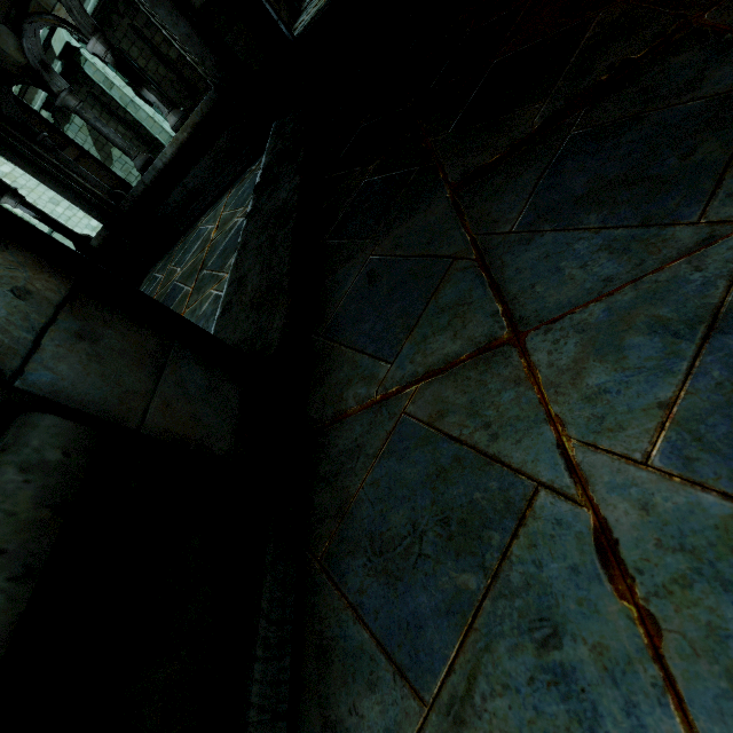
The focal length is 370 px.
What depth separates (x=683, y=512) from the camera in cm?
72

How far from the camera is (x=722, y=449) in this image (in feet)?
2.38

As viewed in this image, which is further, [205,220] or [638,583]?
[205,220]

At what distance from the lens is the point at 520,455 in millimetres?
961

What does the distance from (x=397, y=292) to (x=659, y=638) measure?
1.30 metres

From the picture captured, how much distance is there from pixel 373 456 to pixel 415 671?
1.90 ft

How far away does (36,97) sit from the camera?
14.0m

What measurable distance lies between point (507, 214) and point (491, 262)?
0.81 feet

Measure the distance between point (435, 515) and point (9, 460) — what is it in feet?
3.22

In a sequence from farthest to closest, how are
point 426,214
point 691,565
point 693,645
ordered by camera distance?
point 426,214 → point 691,565 → point 693,645

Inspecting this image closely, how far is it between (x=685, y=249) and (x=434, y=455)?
2.90 feet

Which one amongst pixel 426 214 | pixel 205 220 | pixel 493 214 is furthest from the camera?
pixel 205 220

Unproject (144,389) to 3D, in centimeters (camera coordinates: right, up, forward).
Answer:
(-72, -8, 119)

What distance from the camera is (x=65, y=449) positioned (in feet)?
2.66

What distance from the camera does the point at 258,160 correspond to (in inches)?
221

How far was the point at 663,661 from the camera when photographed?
2.10 ft

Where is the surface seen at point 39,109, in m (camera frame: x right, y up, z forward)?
(-12.73, 10.01, 14.27)

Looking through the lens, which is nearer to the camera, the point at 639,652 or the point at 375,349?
the point at 639,652

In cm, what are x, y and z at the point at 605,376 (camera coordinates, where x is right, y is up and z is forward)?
(60, -2, 93)

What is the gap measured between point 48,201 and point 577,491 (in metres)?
22.0

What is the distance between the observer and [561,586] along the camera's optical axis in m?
0.78

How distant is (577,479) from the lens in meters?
0.85

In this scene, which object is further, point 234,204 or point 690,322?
point 234,204
